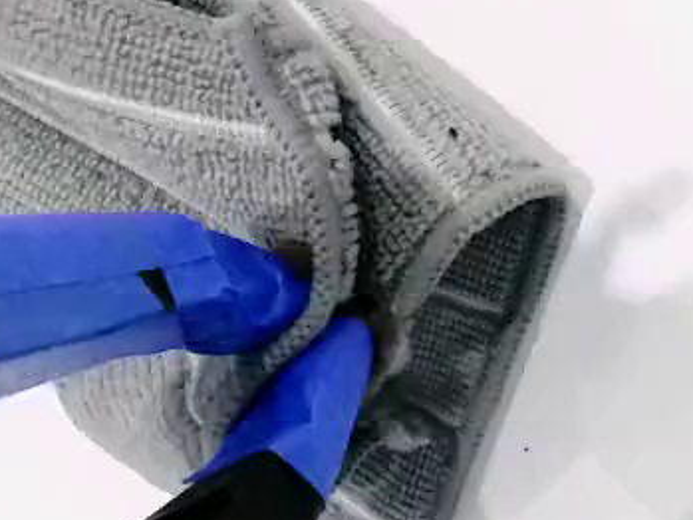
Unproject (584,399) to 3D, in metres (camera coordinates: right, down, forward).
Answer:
(0.043, 0.025, 0.161)

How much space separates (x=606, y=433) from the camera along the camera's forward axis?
0.161 meters

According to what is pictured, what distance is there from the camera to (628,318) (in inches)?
5.97

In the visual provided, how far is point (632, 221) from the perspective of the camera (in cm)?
14.5

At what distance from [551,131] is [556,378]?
4.6 cm

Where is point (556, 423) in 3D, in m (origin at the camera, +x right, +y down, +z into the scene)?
(0.039, 0.030, 0.165)

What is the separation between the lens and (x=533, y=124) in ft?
0.477

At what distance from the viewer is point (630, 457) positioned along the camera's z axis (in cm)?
16.0

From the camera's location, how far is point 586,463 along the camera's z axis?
0.165 metres

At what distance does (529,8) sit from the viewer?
0.138 metres

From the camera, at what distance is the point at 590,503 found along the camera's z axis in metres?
0.167

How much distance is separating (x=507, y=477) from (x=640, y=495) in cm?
2.5

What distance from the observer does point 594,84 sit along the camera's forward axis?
0.455 ft

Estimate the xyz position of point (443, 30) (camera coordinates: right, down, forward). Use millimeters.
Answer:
(16, -38, 145)
